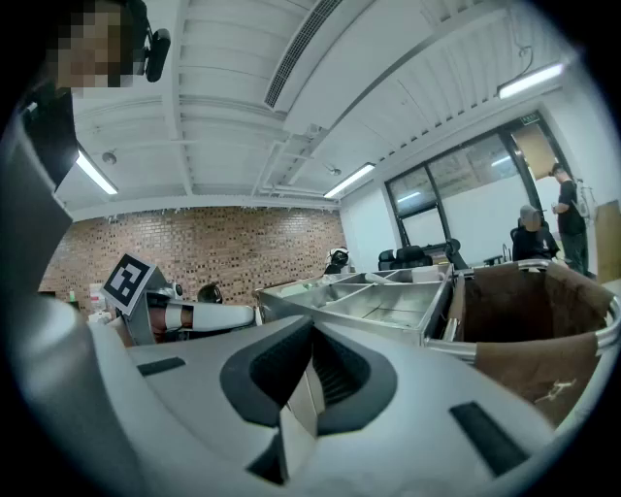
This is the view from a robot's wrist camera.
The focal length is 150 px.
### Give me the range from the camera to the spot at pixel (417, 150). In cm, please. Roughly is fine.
191 cm

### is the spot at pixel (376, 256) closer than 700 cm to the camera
yes

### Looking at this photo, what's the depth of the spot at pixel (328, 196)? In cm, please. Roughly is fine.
294 cm

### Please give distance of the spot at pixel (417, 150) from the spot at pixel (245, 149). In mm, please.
2782 mm

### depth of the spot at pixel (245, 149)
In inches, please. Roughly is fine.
69 in

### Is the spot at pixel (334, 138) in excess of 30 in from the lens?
yes

